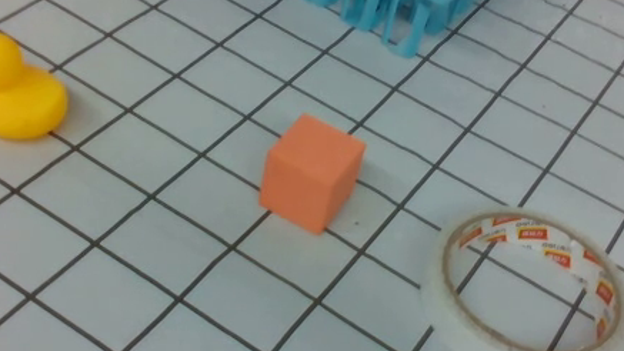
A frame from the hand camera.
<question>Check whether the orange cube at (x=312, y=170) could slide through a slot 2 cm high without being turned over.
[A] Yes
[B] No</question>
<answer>B</answer>
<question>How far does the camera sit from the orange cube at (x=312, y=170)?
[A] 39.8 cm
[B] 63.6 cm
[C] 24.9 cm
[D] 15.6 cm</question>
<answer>A</answer>
